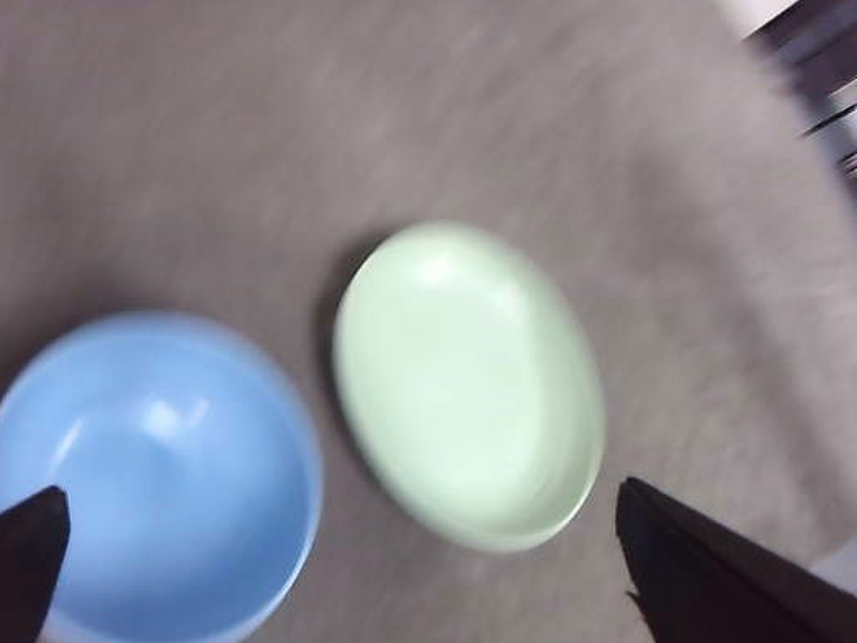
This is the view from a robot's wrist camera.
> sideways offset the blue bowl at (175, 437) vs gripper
83 mm left
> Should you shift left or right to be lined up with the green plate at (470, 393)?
Right
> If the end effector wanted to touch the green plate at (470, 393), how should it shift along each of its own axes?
77 mm right, 133 mm down, 317 mm forward
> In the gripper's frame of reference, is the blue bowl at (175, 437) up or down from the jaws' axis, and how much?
106 mm down
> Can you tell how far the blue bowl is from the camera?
Approx. 358 mm
